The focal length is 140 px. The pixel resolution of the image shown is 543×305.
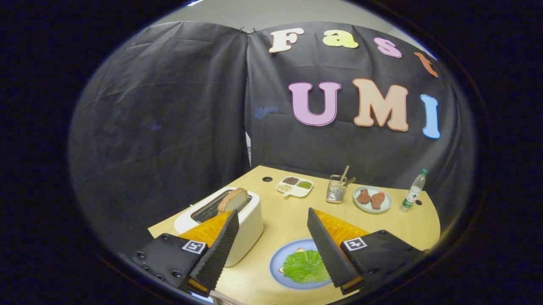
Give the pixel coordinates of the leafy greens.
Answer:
(305, 267)

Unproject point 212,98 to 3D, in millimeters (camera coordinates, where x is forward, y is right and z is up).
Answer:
(770, -410, 448)

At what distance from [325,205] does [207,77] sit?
1.083 m

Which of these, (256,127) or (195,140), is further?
(256,127)

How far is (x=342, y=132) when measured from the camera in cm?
79.2

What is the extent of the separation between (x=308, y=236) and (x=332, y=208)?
203 mm

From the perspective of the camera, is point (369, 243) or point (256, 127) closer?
point (369, 243)

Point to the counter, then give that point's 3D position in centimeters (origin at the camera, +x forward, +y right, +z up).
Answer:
(284, 220), at (47.4, 3.4, -27.0)

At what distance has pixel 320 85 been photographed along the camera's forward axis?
76.4 centimetres

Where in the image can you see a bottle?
(413,191)

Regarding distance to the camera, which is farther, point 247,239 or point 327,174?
point 327,174

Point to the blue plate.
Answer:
(275, 262)

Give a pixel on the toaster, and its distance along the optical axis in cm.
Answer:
(248, 224), 29.7 cm

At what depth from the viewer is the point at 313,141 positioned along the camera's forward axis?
35.60 inches

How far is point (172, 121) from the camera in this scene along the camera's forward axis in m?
0.587

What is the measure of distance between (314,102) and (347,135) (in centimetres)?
32.5

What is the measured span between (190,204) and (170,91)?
0.800 meters

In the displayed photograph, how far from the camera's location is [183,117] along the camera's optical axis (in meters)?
0.642

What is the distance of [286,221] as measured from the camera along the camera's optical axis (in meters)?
0.468

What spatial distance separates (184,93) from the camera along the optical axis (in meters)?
0.598

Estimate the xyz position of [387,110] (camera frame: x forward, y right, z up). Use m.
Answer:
(0.590, 0.682, 0.332)

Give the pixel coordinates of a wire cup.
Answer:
[336,192]

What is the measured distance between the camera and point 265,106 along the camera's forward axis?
0.978 metres
